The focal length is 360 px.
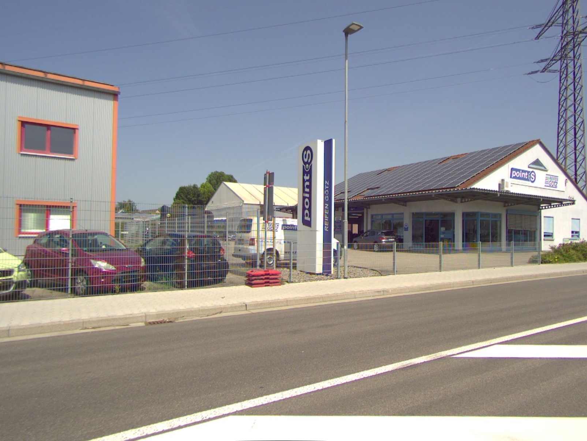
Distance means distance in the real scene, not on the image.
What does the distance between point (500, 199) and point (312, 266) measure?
69.3 ft

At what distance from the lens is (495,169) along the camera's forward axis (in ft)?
88.5

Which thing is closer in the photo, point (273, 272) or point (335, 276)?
point (273, 272)

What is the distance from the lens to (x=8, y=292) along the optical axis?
7978 millimetres

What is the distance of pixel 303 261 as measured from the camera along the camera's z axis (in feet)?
42.0

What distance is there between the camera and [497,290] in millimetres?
9809

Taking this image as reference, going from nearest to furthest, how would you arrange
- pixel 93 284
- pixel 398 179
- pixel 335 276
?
pixel 93 284
pixel 335 276
pixel 398 179

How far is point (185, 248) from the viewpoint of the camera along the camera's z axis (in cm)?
953

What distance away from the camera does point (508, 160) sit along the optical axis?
2799 centimetres

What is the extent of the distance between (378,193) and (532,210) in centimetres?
1232

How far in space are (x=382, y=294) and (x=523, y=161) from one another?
26.5m

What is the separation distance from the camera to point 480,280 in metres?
12.0

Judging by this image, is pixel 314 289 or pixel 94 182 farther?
pixel 94 182

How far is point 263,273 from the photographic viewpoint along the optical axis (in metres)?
9.60

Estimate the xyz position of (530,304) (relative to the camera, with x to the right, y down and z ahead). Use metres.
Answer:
(4.92, 1.69, 7.64)

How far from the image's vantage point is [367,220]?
31.5 metres

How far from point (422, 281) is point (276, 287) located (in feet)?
14.6

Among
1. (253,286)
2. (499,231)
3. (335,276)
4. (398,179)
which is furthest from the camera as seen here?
(398,179)

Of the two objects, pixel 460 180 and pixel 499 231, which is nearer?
pixel 460 180

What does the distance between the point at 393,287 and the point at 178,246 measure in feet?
18.9

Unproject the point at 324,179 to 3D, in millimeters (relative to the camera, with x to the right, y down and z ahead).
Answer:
(1058, -1328, 12425)

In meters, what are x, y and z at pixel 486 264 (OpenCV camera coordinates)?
(8.17, 1.80, 15.54)

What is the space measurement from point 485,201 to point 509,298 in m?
20.2
